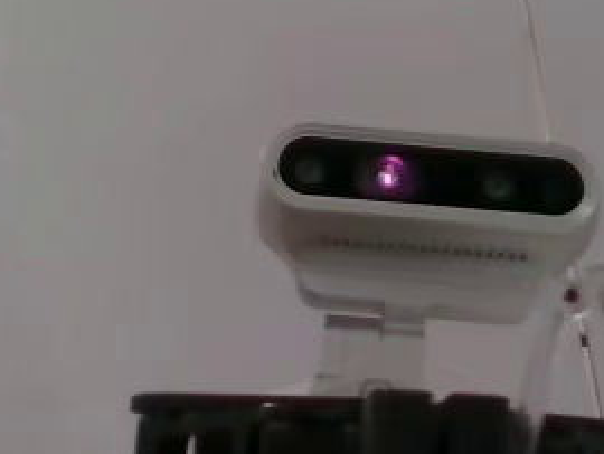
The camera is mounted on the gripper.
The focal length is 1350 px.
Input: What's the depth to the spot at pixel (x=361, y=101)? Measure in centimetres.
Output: roughly 77.4 cm
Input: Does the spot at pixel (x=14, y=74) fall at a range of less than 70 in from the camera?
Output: yes
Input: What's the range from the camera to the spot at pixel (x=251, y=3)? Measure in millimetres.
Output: roughly 789 mm
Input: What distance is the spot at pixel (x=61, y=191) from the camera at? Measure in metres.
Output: roughly 0.800 m
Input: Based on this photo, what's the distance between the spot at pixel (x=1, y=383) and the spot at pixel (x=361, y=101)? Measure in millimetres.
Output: roughly 259 mm
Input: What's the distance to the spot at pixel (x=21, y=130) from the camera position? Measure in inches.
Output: roughly 31.8 in
